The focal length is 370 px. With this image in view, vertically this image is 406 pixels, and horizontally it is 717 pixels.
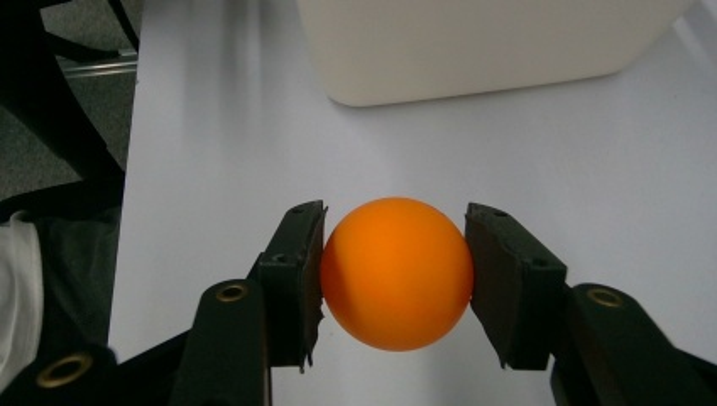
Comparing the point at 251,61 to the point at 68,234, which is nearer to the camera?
the point at 251,61

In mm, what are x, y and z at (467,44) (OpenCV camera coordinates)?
(65, -94, 218)

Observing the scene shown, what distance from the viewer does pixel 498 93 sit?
0.915ft

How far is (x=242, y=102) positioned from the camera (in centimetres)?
28.2

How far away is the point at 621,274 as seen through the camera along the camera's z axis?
0.222 m

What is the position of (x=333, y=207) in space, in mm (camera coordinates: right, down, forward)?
(-16, 3, 245)

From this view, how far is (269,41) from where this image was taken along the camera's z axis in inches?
12.03

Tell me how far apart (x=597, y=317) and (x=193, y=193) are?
24.7 centimetres

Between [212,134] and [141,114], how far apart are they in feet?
0.200

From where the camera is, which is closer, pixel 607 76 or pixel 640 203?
pixel 640 203

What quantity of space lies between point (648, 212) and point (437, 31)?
18.1 centimetres

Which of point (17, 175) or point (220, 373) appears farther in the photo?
point (17, 175)

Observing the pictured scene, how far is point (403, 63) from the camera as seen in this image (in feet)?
0.743

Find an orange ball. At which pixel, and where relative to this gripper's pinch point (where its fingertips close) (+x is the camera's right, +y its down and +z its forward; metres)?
[394,273], offset (-0.002, 0.007, -0.042)

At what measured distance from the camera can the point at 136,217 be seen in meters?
0.246

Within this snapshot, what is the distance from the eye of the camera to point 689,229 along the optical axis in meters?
0.233

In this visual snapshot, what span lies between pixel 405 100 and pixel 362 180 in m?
0.067

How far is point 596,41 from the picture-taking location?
23.3 cm
